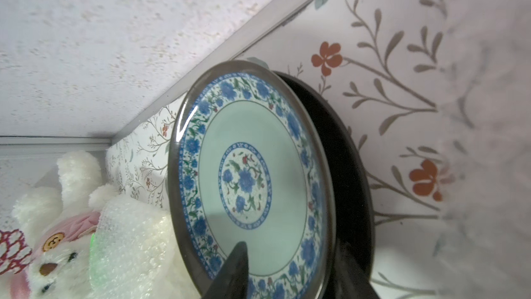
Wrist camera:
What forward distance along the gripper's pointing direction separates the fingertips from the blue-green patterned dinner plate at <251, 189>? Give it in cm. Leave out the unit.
5.2
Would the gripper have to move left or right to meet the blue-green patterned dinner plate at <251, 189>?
left
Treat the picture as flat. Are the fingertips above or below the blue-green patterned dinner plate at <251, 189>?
below
